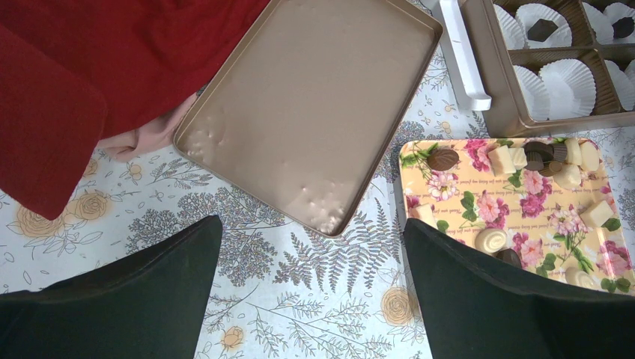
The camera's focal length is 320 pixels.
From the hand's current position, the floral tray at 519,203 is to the right.
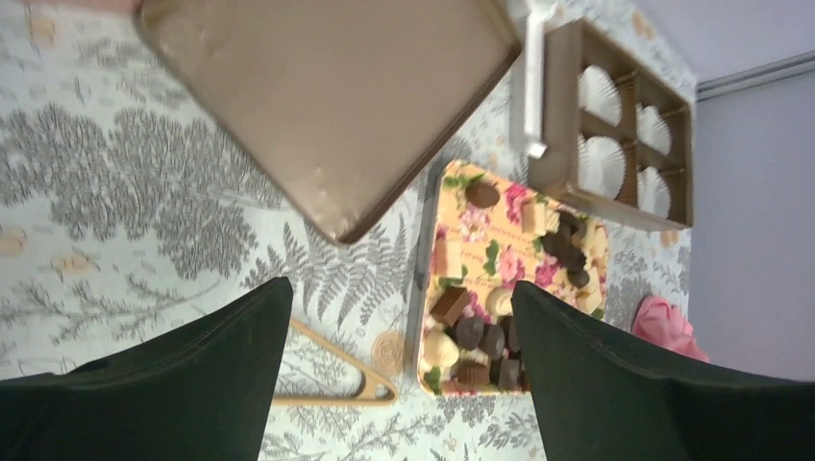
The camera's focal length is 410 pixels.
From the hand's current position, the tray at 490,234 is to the right.
